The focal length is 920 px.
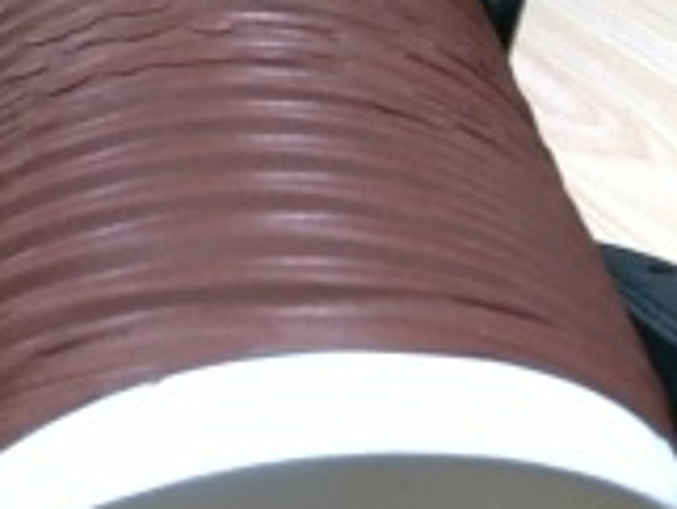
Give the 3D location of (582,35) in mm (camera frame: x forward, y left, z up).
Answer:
(440, -106, 99)

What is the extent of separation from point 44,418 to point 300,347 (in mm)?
16

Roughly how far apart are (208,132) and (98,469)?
26mm

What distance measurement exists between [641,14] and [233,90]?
42.6cm

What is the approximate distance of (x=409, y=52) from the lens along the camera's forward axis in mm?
79

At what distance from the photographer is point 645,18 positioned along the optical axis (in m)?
0.453

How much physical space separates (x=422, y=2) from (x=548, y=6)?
0.412 metres

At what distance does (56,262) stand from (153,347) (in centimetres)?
1.1

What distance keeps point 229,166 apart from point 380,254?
0.040ft

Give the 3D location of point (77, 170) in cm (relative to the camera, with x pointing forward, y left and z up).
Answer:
(6.4, 1.9, 0.6)

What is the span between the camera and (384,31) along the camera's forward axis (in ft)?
0.258

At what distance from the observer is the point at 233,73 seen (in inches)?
2.71

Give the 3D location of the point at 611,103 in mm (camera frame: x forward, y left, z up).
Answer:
(381, -102, 59)

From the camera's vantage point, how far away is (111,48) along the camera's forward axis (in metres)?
0.071

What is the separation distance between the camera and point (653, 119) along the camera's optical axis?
0.367 meters

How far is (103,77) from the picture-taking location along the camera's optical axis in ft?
0.226

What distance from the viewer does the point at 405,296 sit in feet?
0.193

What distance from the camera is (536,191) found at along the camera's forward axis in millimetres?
77
